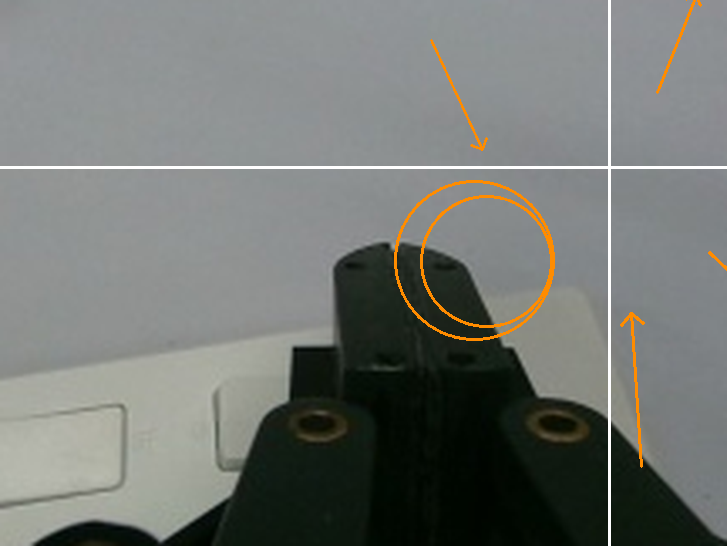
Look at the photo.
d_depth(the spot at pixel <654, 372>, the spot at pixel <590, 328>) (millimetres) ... 21
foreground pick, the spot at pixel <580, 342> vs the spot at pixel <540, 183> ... spot at pixel <580, 342>
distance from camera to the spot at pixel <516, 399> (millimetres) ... 79
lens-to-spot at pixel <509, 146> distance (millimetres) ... 173
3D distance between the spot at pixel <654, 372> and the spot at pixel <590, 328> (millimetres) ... 29
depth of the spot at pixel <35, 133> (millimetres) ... 184
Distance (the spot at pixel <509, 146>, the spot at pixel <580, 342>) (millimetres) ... 69
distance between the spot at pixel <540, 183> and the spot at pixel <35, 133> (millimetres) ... 127
